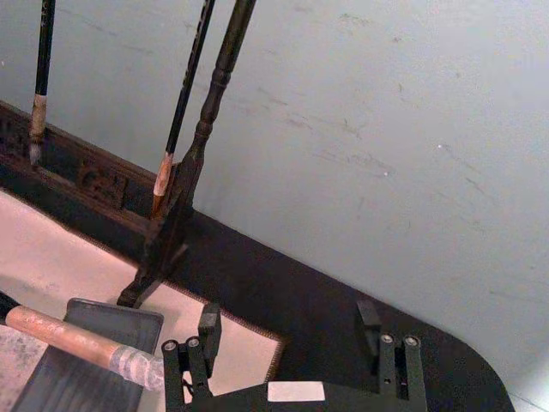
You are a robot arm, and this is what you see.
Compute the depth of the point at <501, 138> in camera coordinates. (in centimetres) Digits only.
35.4
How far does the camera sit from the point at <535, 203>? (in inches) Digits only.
14.4
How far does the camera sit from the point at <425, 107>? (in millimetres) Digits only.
364
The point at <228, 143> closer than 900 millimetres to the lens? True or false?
True
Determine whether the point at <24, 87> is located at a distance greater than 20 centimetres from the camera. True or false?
True
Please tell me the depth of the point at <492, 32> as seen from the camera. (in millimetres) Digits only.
325
